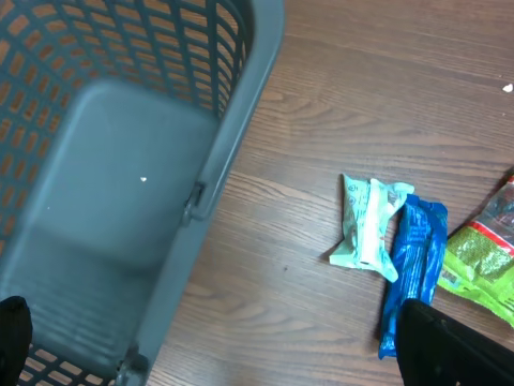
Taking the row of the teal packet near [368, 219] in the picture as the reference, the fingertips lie below it.
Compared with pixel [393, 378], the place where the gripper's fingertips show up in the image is higher.
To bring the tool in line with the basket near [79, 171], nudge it left.
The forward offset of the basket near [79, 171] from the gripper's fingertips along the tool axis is 0.369 m.
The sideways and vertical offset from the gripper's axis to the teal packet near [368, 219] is 0.187 m to the right and 0.133 m down.
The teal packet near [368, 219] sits 0.363 m from the gripper's fingertips.
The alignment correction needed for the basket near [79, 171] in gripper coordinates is 0.177 m to the left and 0.108 m down.
